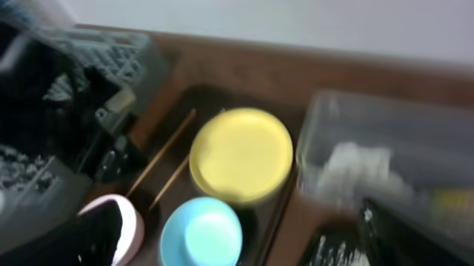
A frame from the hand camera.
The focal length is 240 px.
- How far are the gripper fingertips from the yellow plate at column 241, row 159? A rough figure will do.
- 34 centimeters
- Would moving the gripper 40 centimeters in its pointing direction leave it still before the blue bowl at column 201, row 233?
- no
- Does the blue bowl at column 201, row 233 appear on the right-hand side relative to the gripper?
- no
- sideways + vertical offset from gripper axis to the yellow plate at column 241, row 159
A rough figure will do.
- 1 centimeter right / 16 centimeters down
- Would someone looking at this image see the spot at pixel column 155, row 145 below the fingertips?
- no
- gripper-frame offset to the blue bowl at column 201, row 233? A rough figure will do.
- 5 centimeters left; 23 centimeters down; 21 centimeters forward
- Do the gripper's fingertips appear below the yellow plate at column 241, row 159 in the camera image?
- yes
